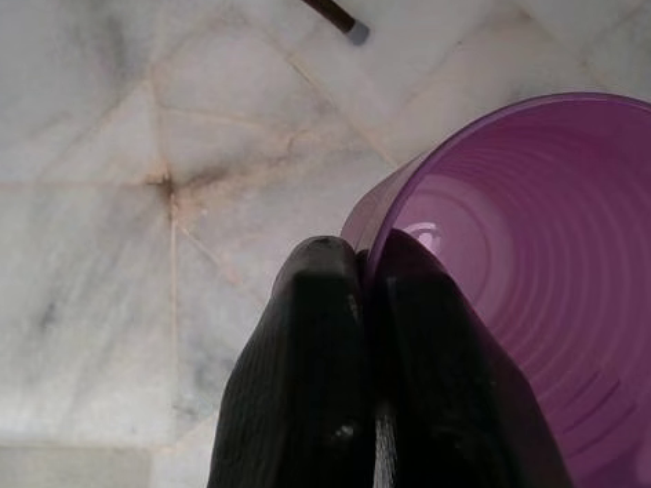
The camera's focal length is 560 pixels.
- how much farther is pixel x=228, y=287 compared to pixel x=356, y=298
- 62.9 cm.
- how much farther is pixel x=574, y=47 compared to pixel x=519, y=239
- 57.8 cm.
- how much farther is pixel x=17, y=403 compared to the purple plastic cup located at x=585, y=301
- 56.3 cm.
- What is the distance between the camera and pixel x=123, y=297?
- 70.3 cm.
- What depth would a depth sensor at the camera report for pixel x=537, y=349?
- 15.0 cm.
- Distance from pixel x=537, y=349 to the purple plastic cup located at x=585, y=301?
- 1.9 cm.
